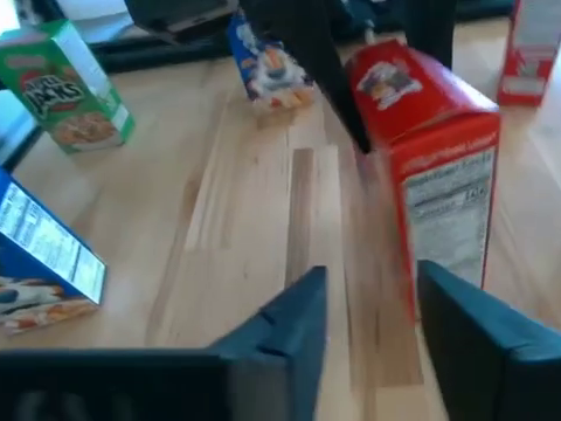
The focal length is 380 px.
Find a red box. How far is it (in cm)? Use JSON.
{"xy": [539, 19], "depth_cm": 31.6}
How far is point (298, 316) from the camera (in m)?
0.070
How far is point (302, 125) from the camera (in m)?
0.404
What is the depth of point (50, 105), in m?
0.377
